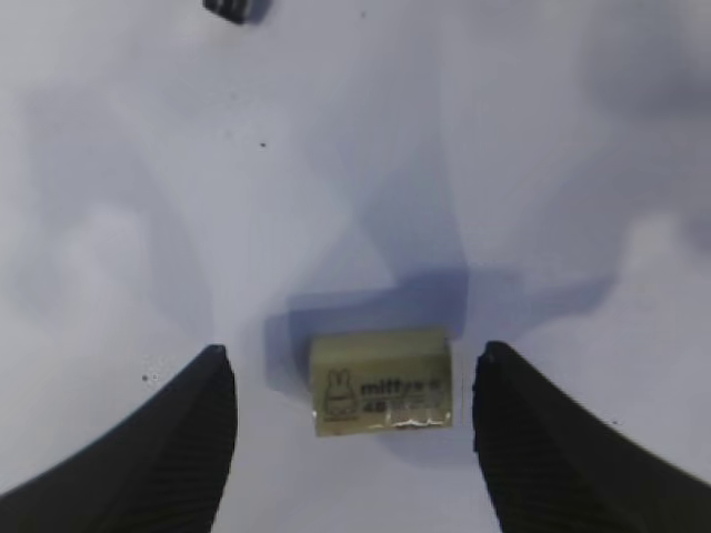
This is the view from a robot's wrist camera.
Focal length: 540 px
Question: is the eraser at (x=381, y=396) thinner than 20 millimetres across
Answer: no

Question: How far does the camera sit from the eraser at (x=381, y=396) (millimetres)? Just the number.
Answer: 123

